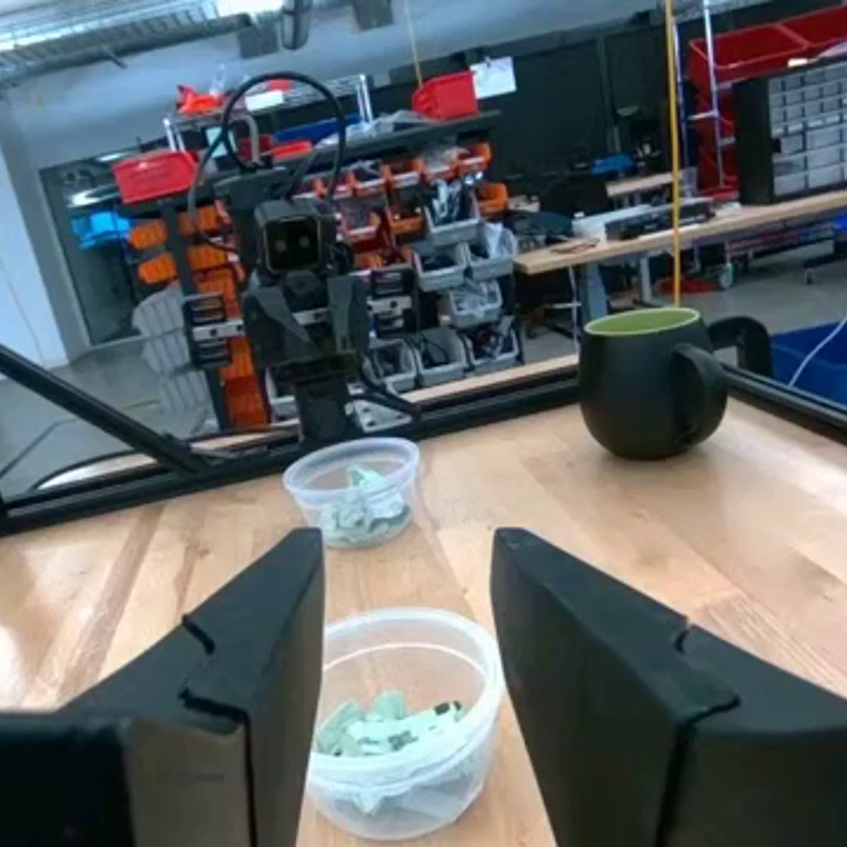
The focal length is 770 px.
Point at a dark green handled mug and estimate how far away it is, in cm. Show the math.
Location: (652, 391)
Edge pixels: (579, 384), (725, 384)
Span in the image = 725 − 579 = 146 px
True span ≈ 10.4 cm
Distance from the camera = focal length × true span ÷ span in the image = 770 × 10.4 ÷ 146 = 54.8 cm
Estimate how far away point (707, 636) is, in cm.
7.2
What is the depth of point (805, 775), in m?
0.05
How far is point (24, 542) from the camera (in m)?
0.73
